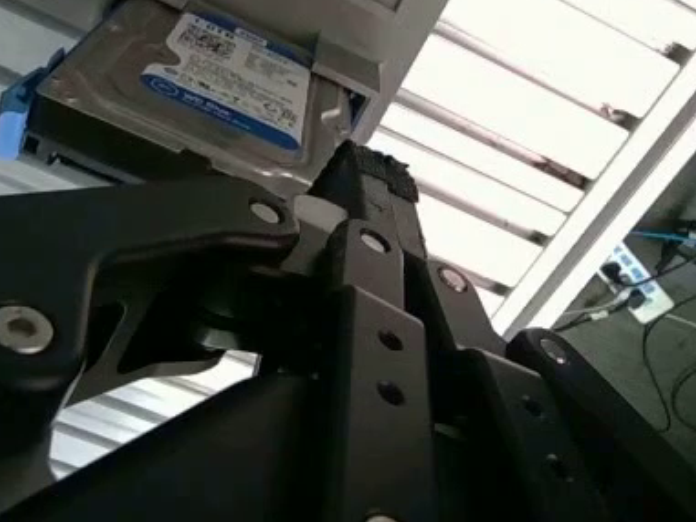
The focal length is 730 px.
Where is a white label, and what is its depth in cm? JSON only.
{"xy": [231, 73], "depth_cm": 28.0}
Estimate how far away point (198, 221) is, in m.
0.10
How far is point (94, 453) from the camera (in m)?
0.52
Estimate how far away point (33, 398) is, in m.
0.07
